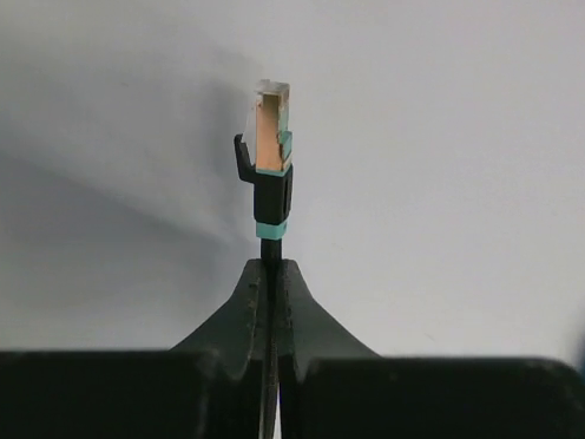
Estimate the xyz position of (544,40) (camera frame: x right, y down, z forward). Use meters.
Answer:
(0.085, -0.061, 0.157)

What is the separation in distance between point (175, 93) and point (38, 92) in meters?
0.040

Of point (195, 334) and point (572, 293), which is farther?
point (572, 293)

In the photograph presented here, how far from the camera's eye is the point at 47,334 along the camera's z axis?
0.533 ft

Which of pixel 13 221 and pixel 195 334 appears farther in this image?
pixel 13 221

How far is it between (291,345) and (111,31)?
106mm

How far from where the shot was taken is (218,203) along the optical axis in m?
0.157

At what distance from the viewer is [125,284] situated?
0.529 ft

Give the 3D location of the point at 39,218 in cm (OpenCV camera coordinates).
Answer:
(-8.3, 0.0, 14.7)

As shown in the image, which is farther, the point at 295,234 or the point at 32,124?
the point at 295,234

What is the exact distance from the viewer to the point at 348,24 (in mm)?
143

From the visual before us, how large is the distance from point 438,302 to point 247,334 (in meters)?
0.123

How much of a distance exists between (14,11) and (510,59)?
0.155m

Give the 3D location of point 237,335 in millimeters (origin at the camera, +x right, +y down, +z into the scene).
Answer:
(-10, 22, 87)

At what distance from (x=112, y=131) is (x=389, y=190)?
9.6 cm

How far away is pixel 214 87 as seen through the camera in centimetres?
14.3

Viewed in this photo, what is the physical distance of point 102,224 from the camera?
0.498 ft

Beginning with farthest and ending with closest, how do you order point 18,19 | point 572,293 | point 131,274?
point 572,293 → point 131,274 → point 18,19

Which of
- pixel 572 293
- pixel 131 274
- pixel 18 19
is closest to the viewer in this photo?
pixel 18 19

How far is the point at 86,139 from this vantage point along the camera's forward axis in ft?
0.463

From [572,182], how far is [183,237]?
0.149 m

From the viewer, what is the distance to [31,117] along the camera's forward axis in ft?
0.446

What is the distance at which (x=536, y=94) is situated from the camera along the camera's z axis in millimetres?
164
